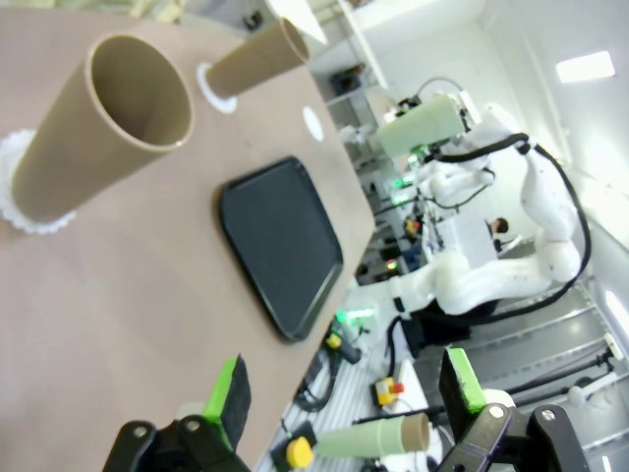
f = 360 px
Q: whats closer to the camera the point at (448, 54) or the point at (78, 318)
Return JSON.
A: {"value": "point at (78, 318)"}
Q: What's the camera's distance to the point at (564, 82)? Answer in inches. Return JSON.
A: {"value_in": 107.5}
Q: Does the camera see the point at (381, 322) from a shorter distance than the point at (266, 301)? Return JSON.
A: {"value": false}
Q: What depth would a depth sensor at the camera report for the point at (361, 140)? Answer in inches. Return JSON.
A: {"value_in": 91.1}
